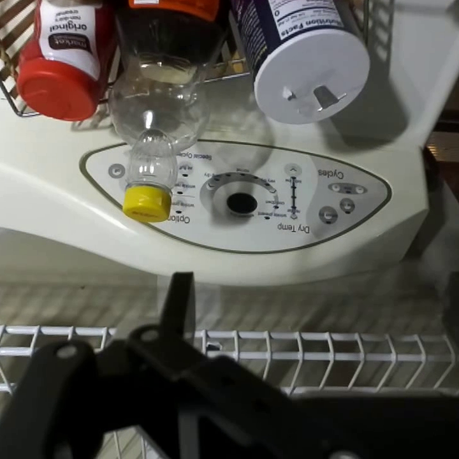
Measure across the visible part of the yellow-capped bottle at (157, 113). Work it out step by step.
Real span: about 8.3 cm
Endpoints: (109, 109), (208, 119)
Span in the image = sqrt((208 - 109)^2 + (119 - 109)^2) = 100 px
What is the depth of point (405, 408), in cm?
9.2
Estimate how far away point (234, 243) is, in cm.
53.0
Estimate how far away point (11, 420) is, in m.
0.086
